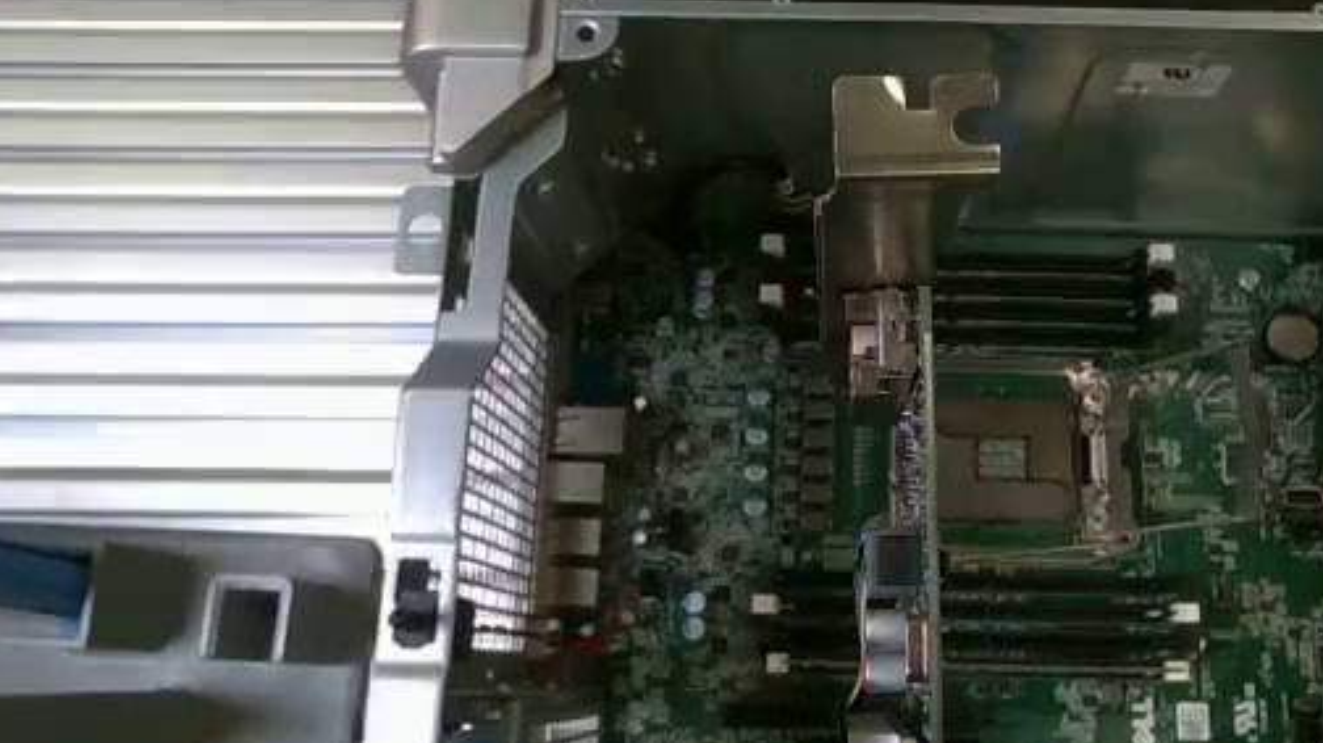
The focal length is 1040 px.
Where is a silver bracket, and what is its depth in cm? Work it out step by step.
Position in the image: (481, 32)
Endpoints: (402, 63), (552, 63)
Size in pixels = 552 - 402 = 150 px
Real size ≈ 3.9 cm
Distance = focal length * real size / size in pixels = 1040 * 3.9 / 150 = 27.0 cm
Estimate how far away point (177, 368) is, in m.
0.426
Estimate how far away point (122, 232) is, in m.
0.439
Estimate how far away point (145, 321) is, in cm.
43.1
